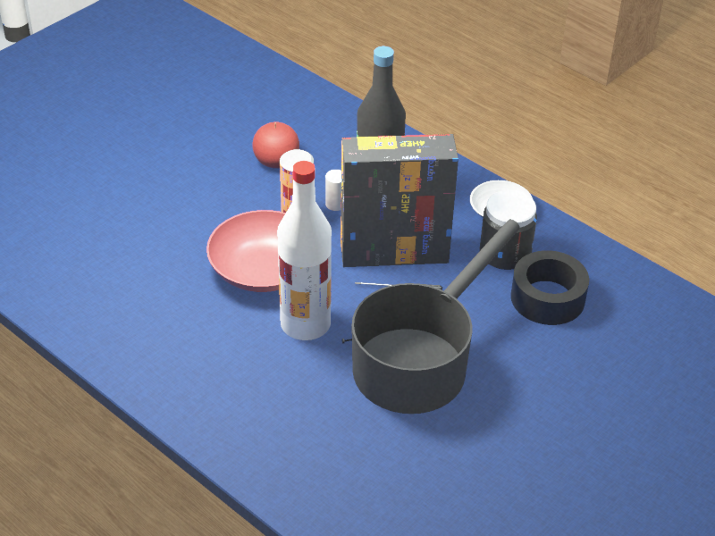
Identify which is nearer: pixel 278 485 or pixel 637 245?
pixel 278 485

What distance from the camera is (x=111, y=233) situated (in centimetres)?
213.7

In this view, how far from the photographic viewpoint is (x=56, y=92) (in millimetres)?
2407

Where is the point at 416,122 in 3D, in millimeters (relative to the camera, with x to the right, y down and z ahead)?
(150, -366, 3343)

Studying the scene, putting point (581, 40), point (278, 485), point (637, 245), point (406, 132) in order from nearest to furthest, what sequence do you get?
point (278, 485) < point (406, 132) < point (637, 245) < point (581, 40)

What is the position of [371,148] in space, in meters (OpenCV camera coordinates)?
(0.021, -0.177, 1.965)

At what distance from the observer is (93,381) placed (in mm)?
1910

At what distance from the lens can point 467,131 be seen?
10.893 ft

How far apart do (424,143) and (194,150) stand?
497 mm

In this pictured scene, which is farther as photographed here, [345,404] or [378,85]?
[378,85]

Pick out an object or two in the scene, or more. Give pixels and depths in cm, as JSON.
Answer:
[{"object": "cylinder", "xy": [333, 189], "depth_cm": 215.4}, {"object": "bottle", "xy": [305, 261], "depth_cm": 186.3}]

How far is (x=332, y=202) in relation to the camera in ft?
7.130

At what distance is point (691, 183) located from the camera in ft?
10.467

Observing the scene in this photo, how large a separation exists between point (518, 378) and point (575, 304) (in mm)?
153

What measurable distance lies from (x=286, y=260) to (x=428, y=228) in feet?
0.901

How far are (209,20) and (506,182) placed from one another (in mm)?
736

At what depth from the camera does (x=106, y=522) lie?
2.455m

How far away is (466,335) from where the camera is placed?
6.228 feet
